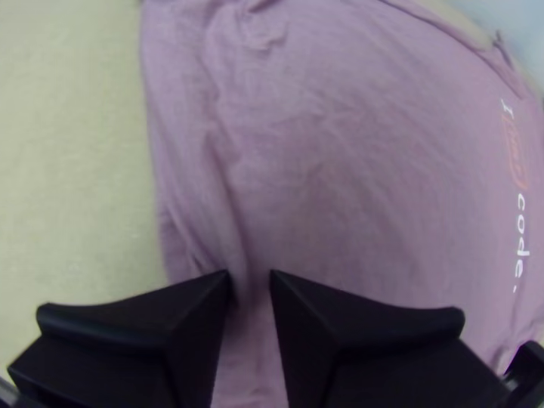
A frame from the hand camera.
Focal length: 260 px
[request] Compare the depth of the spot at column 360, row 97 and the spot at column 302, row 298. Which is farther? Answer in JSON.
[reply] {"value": "spot at column 360, row 97"}
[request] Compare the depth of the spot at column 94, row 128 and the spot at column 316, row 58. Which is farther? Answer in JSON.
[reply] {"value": "spot at column 316, row 58"}
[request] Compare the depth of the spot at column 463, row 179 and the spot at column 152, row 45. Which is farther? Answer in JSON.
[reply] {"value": "spot at column 463, row 179"}
